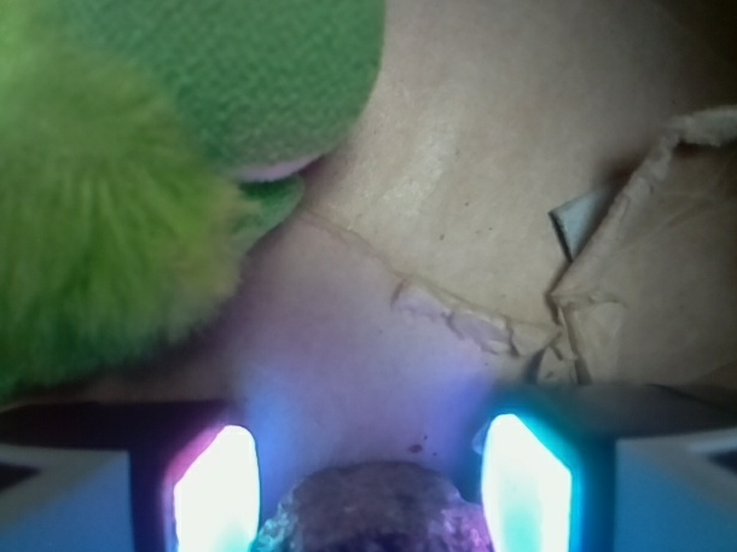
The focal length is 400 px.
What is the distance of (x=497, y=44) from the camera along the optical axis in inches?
2.41

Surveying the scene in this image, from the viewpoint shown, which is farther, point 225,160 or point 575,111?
point 575,111

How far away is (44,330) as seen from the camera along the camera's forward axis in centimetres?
3.0

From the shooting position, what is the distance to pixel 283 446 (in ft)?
0.19

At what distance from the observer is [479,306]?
0.06m

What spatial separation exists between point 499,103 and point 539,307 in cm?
3.3

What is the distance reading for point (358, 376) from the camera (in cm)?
6.1

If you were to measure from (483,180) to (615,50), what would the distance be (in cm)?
3.3

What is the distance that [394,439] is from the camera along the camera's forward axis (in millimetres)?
62

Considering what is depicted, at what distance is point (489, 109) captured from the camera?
6.2 centimetres

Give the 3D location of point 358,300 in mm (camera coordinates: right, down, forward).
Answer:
(-2, 4, 60)

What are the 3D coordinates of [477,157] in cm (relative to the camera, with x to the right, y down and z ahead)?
(1.7, -1.8, 6.2)

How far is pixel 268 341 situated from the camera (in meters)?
0.06

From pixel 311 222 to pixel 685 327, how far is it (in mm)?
68

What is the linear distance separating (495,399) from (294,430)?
0.106 feet

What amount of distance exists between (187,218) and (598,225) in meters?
0.06

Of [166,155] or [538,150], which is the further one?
[538,150]

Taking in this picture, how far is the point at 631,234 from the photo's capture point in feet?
0.21

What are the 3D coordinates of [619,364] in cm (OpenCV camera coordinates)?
(4.3, 1.5, 6.7)

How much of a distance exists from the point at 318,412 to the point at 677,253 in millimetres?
66

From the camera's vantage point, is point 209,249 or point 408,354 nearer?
point 209,249
